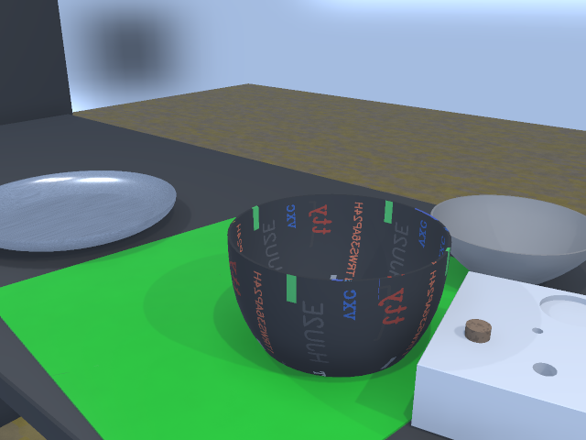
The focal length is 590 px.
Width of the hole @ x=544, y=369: 15 millimetres
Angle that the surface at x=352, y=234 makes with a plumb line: 8°
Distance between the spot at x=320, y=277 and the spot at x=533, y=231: 252 millimetres
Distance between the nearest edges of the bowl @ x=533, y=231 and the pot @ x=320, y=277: 44 millimetres
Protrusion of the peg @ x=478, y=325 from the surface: 9 millimetres
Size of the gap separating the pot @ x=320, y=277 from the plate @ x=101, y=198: 194 millimetres
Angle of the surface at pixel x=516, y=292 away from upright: 90°
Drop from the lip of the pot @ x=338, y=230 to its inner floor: 90 millimetres
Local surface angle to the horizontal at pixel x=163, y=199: 33°
